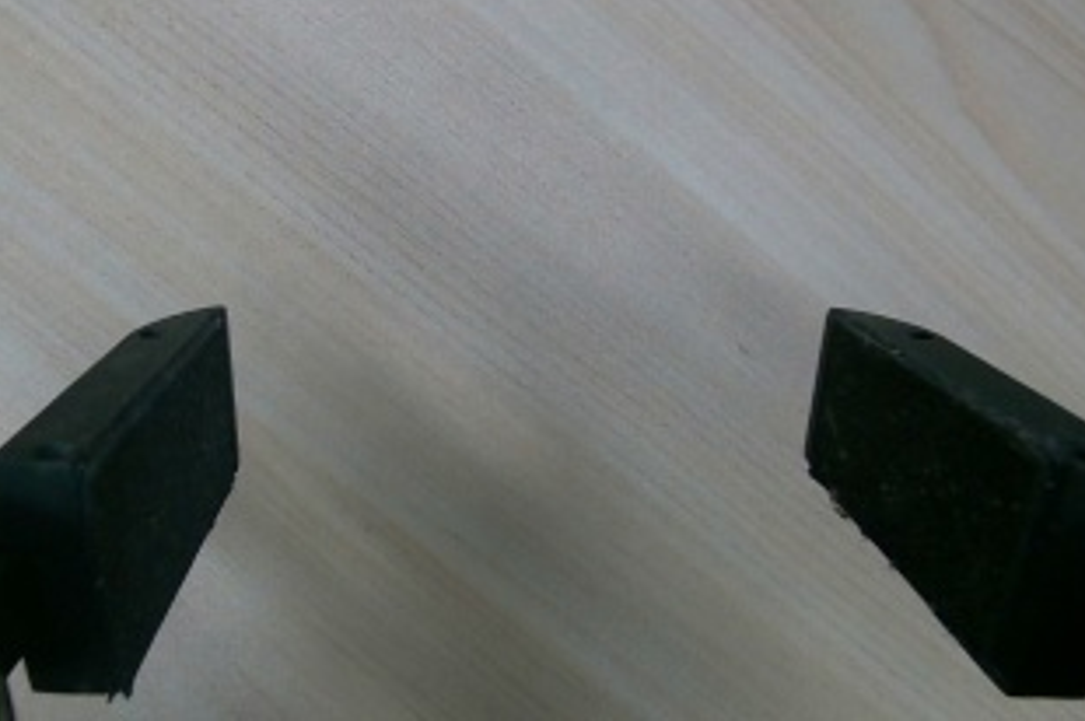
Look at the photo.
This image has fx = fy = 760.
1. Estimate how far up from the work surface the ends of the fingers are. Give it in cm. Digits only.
2.9
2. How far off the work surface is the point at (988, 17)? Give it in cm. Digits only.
0.0
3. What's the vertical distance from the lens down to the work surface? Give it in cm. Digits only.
13.9
